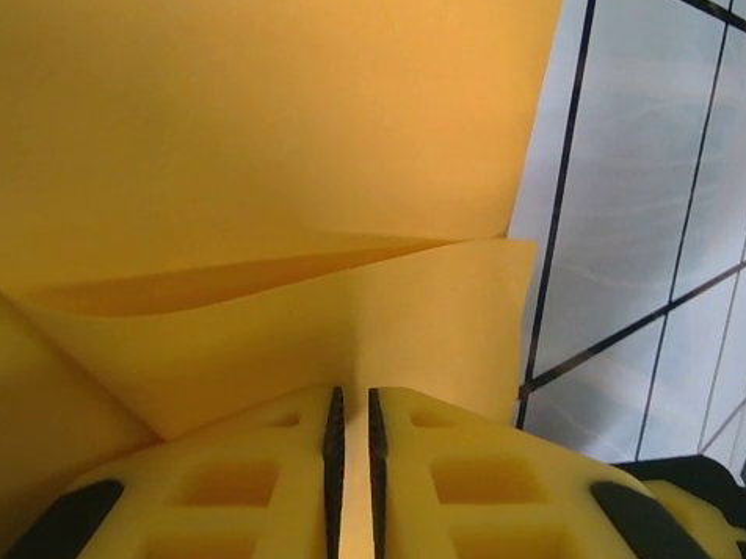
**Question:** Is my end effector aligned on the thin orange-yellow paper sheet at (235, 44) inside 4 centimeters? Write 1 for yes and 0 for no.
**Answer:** 0

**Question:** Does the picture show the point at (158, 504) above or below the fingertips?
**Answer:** below

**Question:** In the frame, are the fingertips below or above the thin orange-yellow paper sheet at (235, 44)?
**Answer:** below

